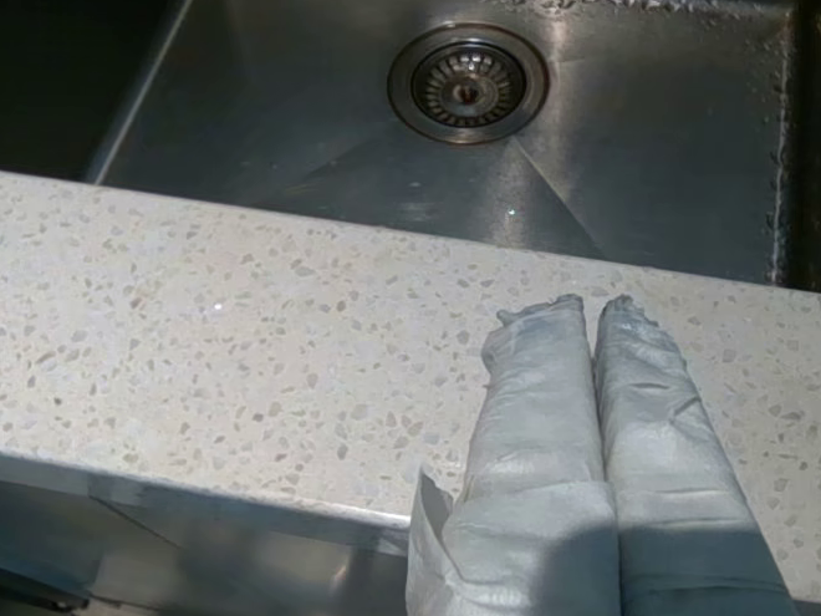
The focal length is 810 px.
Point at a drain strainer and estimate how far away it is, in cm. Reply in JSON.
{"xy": [469, 76], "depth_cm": 60.3}
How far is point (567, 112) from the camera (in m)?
0.588
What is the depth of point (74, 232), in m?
0.276
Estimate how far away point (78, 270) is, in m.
0.270
